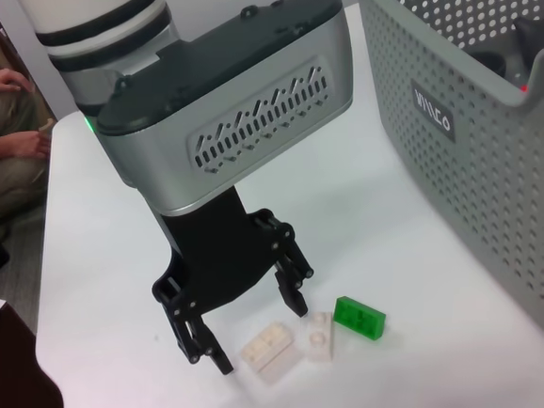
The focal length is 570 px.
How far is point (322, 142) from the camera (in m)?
0.529
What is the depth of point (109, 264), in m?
0.485
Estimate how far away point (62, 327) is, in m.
0.446
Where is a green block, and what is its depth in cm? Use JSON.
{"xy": [362, 319], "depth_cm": 36.3}
